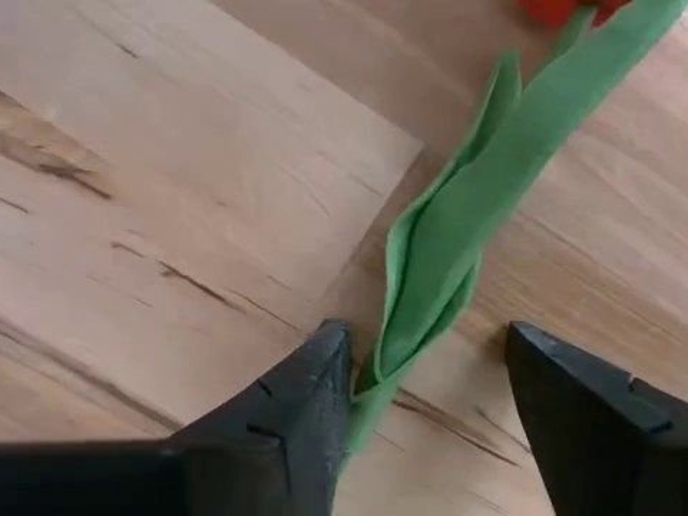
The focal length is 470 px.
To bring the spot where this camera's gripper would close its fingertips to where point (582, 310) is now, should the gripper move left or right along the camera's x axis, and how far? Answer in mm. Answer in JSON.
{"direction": "right", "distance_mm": 31}

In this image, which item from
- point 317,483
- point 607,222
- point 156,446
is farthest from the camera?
point 607,222

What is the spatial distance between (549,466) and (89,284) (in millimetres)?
104

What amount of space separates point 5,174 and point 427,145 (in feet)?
0.308

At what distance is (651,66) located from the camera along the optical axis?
0.302ft

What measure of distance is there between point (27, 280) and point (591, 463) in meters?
0.121

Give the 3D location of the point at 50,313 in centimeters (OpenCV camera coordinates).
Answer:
(-6.6, 1.3, 11.2)

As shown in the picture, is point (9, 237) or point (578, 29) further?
point (9, 237)

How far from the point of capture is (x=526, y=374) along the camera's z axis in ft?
0.292

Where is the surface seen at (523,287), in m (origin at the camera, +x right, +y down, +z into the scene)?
(0.040, 0.007, 0.099)

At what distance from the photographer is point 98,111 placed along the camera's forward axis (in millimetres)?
107

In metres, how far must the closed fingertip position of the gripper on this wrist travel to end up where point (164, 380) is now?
0.064

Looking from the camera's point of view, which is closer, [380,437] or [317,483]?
[317,483]

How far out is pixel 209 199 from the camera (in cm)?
10.5

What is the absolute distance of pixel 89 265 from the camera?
0.361 feet

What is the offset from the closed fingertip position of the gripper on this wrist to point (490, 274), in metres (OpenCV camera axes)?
(0.010, -0.015, -0.008)

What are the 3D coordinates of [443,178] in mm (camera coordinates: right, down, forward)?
(21, -17, 96)

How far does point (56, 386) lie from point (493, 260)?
10.4 cm

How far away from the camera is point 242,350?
10.7 centimetres

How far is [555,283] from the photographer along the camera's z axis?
0.098 metres

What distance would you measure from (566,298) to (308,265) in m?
0.058

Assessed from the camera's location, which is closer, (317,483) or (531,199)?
(317,483)

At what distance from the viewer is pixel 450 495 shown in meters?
0.105

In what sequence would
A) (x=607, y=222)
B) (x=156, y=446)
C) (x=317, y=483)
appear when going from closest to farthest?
(x=156, y=446), (x=317, y=483), (x=607, y=222)

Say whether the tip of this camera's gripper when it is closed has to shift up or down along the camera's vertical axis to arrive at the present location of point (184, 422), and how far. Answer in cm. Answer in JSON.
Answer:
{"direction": "down", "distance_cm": 1.9}

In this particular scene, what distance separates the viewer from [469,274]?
0.318 ft

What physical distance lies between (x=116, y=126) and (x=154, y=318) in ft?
0.142
